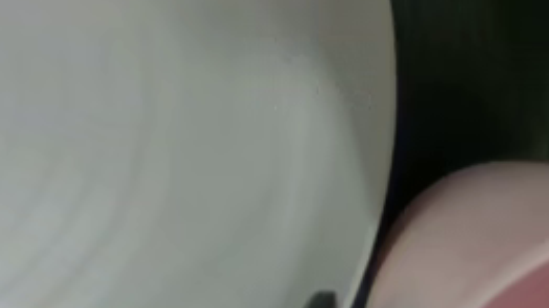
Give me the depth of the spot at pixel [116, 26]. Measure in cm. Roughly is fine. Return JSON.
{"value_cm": 14}
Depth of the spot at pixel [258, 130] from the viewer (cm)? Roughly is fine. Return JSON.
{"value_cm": 14}
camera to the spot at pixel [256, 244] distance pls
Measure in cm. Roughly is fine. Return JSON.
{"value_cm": 15}
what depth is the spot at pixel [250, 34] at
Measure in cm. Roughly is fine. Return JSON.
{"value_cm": 14}
